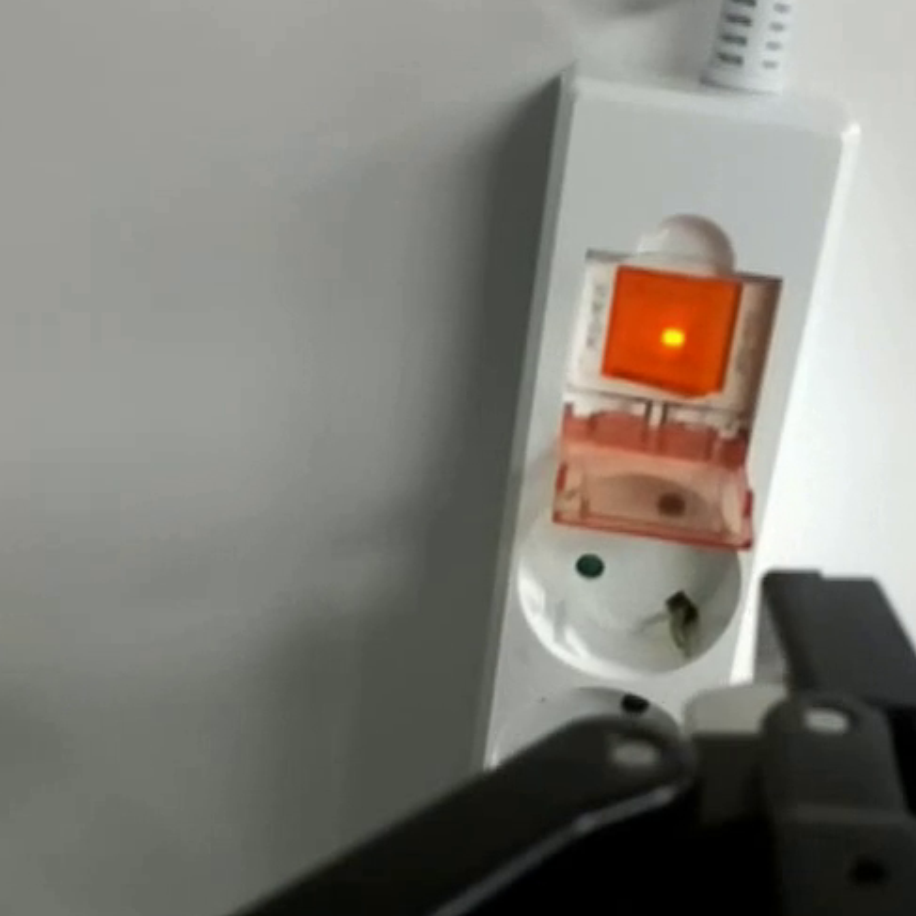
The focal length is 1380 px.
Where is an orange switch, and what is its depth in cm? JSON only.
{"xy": [676, 307], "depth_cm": 23.1}
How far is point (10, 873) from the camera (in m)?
0.327
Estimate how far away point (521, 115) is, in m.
0.255
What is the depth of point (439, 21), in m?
0.249
